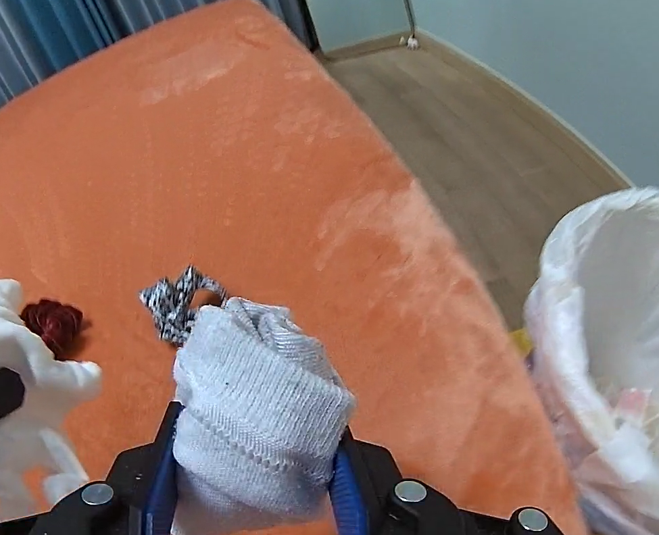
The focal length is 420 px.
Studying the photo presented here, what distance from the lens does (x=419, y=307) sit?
276 mm

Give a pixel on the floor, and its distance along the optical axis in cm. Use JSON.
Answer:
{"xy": [476, 126], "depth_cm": 128.1}

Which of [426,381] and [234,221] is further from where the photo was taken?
[234,221]

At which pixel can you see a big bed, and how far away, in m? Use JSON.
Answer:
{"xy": [184, 161], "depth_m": 0.464}

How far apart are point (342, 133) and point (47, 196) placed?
16.68 inches

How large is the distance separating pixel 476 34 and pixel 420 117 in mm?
481

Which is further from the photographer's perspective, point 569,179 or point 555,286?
point 569,179

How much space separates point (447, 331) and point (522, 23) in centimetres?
130.8

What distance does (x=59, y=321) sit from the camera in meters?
0.296

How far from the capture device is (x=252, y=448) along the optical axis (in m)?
0.085

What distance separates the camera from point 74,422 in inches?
10.02

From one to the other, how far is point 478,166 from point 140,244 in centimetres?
102.2

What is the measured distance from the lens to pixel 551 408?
0.217 meters

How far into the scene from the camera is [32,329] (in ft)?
0.966

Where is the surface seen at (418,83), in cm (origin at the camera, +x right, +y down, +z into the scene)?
(37.4, -73.0, 154.0)

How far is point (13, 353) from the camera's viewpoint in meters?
0.131

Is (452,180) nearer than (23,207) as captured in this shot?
No

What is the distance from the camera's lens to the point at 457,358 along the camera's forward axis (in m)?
0.247

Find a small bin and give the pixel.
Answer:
[657, 369]

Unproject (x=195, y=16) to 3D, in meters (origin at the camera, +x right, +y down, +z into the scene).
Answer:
(-0.379, -0.810, 1.113)
